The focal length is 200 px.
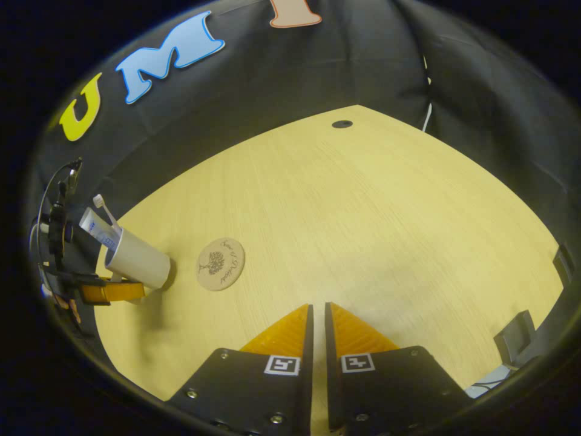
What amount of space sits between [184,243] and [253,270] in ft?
0.592

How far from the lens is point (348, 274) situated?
20.0cm

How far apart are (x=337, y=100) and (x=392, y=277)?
61.4 centimetres

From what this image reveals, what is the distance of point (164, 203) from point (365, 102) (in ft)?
2.332

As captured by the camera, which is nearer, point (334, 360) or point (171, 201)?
point (334, 360)

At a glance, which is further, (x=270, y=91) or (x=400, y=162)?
(x=270, y=91)

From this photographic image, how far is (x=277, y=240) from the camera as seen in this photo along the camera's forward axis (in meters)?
0.268

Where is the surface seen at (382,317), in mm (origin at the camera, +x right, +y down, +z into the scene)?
(87, 107, 154)

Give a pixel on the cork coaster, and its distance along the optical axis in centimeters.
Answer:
(220, 264), 27.4 centimeters

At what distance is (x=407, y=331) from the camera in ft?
0.440

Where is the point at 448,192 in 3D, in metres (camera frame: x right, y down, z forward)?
(0.227, -0.050, 0.224)

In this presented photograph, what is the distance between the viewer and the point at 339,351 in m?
0.075

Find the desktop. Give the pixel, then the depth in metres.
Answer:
[365, 218], 0.243 metres

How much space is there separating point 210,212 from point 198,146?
321 mm

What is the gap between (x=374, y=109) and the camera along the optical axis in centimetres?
53.9

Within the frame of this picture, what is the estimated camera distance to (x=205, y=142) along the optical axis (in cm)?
53.6

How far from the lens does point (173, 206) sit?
0.459 metres

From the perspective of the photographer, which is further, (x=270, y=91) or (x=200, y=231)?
(x=270, y=91)

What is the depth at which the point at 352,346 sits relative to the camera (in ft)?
0.259

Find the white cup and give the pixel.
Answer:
(138,264)
